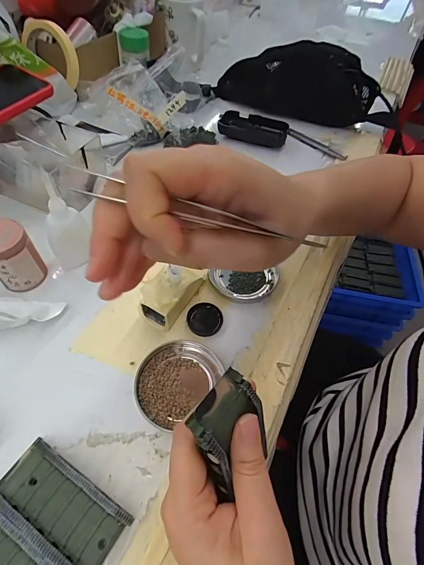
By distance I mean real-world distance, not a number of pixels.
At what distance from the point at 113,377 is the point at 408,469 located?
0.762 feet

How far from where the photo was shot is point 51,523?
218 mm

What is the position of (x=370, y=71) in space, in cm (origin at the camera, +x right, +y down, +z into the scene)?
(46.9, -62.4, 94.2)

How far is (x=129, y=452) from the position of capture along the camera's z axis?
25.6cm

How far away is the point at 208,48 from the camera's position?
2.526 feet

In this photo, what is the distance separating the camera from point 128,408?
0.902 ft

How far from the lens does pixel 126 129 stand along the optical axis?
1.622ft

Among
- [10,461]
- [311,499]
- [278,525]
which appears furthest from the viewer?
[311,499]

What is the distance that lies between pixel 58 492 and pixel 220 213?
0.228m

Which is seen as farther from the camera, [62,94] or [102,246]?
[62,94]

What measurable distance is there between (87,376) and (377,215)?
31.2cm

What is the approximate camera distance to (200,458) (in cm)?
17.4

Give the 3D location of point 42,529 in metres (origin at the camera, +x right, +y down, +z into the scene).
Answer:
(-0.114, 0.167, 0.215)

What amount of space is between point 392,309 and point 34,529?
1.014 meters

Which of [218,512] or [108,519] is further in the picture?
[108,519]

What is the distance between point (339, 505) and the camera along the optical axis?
266 mm

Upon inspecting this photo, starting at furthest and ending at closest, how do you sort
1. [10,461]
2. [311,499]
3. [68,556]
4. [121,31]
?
1. [121,31]
2. [311,499]
3. [10,461]
4. [68,556]

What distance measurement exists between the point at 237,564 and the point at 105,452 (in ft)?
0.453

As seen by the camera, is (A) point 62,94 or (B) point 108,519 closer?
(B) point 108,519

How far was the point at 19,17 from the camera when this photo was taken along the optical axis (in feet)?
1.884

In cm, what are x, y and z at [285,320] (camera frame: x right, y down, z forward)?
(7.7, 4.0, 33.2)

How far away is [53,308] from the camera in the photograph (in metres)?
0.310

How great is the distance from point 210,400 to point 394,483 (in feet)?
0.432
